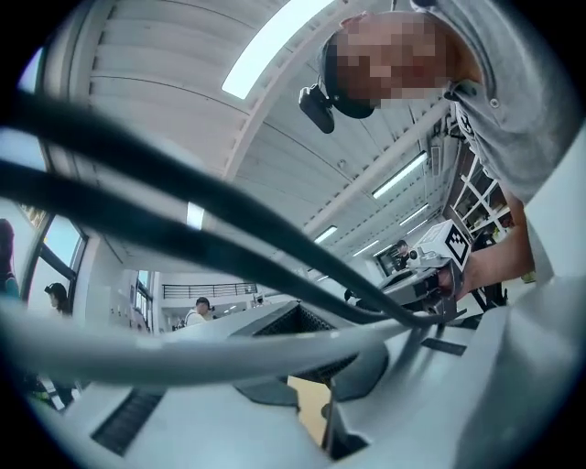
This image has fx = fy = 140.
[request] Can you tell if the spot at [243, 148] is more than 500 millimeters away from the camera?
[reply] Yes.
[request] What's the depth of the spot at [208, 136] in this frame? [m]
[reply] 1.057 meters or so.
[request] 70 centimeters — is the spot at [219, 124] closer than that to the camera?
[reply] No.
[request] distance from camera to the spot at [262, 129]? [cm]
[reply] 120.8 centimeters.
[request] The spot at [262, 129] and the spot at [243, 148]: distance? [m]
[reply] I get 0.308 meters.
